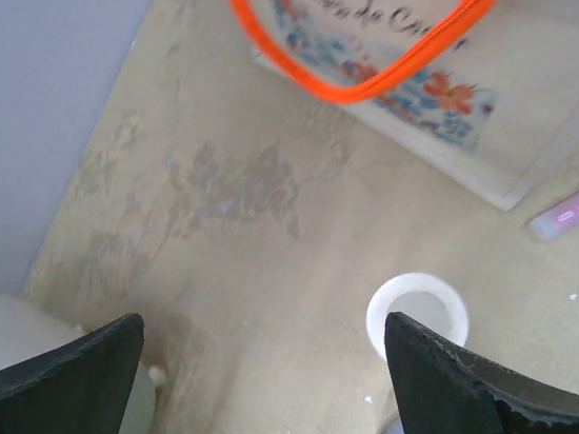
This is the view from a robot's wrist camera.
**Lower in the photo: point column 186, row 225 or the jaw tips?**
In the photo, the jaw tips appear lower than point column 186, row 225.

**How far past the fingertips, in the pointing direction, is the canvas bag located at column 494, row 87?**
Something like 174 millimetres.

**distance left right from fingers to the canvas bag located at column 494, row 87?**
Just about 144 millimetres right.

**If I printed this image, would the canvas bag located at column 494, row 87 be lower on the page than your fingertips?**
No.

